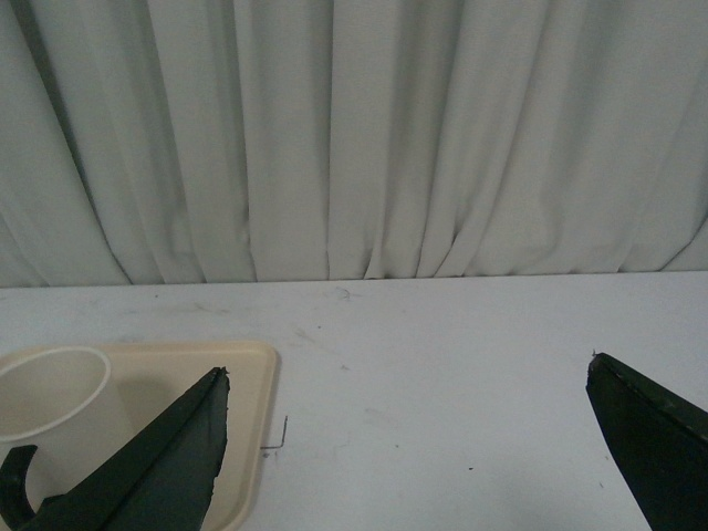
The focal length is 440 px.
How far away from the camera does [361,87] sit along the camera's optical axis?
1.496 feet

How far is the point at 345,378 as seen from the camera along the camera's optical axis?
1.539 feet

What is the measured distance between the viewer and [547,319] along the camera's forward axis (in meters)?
0.556

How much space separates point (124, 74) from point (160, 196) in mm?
139

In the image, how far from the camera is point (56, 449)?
0.999 feet

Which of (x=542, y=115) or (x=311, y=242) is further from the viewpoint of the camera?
(x=311, y=242)

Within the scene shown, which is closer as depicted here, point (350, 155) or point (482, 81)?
point (482, 81)

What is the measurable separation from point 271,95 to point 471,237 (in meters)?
0.303

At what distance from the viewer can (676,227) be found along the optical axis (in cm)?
59.4

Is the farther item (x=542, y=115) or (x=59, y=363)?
(x=542, y=115)

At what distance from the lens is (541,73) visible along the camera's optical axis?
0.470 meters

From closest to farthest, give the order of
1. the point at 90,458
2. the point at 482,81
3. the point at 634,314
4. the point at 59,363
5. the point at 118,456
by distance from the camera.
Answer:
1. the point at 118,456
2. the point at 90,458
3. the point at 59,363
4. the point at 482,81
5. the point at 634,314

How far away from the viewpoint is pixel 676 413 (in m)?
0.075

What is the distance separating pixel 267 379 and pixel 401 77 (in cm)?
34.8

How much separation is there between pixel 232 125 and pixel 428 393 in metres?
0.356

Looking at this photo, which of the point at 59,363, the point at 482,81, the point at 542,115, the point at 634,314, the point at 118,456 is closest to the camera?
the point at 118,456

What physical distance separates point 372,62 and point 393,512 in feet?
1.351

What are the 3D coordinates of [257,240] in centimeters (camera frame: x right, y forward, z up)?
(-12.8, 57.8, 3.9)

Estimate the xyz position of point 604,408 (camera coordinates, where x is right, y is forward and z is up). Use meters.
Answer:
(0.053, 0.092, -0.029)

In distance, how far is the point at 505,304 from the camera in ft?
1.917

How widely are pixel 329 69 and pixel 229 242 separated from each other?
0.253 m

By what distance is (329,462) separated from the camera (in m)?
0.379

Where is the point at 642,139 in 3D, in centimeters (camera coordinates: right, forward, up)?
(33.6, 51.0, 15.3)
